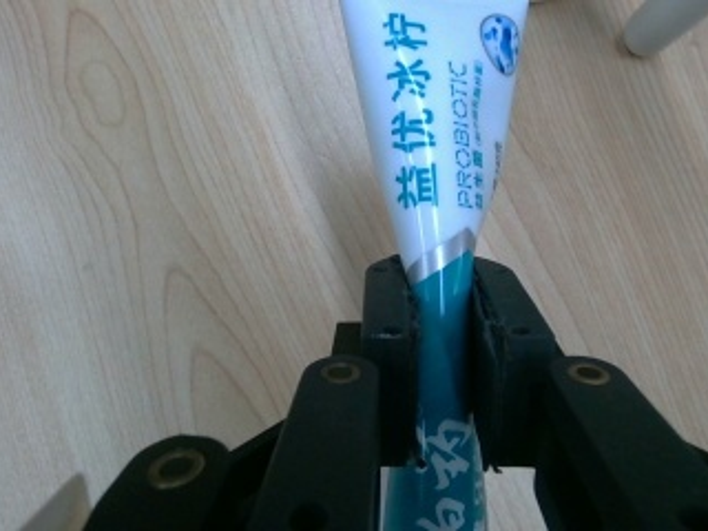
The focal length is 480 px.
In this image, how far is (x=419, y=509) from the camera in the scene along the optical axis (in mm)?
84

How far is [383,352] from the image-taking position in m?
0.075

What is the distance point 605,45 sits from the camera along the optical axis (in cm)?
17.6

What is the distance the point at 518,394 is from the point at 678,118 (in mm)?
160

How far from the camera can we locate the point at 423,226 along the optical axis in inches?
3.48

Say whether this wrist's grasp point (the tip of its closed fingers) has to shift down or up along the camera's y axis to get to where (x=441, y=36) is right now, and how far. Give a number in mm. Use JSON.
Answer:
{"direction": "up", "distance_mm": 48}

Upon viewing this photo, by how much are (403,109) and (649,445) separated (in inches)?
2.58

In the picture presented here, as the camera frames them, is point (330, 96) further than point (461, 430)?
Yes

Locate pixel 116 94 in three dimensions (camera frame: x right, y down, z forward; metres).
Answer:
(-0.081, -0.059, 0.172)

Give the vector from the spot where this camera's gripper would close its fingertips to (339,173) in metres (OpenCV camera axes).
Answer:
(-0.023, -0.039, 0.058)

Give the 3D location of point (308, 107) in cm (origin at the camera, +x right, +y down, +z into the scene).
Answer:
(-1.6, -5.6, 17.2)

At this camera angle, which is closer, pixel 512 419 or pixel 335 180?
pixel 512 419

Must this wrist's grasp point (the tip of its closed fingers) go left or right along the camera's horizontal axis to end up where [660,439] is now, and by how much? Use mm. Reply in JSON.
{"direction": "right", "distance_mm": 18}

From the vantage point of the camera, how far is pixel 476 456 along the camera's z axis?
86mm

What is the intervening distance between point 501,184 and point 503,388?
0.112 meters

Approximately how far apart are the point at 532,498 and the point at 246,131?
6.29 inches

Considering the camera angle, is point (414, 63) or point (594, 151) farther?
point (594, 151)

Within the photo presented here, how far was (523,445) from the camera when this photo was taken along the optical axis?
0.247 feet

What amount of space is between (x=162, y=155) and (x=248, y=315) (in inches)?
2.45

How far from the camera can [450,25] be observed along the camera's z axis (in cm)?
8.6

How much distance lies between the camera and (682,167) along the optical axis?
171 mm

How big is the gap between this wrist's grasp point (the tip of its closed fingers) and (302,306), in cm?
6.4

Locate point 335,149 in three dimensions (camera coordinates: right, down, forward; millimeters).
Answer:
(-6, -41, 170)

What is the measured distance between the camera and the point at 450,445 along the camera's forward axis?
3.35 inches

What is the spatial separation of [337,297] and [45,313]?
9.4 cm
